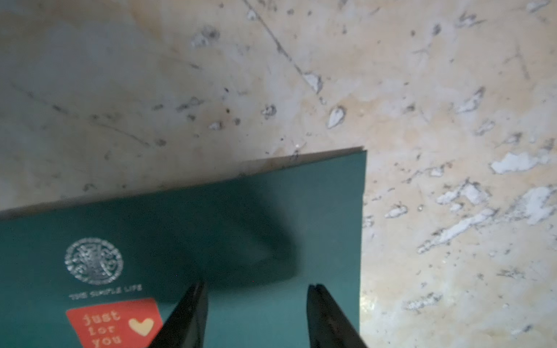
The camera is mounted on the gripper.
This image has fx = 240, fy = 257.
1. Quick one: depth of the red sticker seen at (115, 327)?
0.106 metres
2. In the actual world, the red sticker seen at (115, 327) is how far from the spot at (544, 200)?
0.210 metres
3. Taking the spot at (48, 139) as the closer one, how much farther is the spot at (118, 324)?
0.031 metres
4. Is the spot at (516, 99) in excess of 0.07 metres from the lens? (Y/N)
Y
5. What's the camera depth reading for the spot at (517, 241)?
0.138 metres
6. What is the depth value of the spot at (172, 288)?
0.104 metres
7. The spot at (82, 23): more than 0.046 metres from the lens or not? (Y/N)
Y
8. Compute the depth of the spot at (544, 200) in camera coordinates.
0.131 metres
